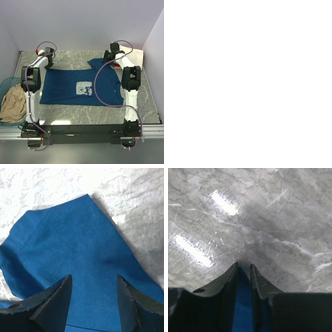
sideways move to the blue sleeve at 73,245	25 millimetres left
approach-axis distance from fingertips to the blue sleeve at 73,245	42 millimetres
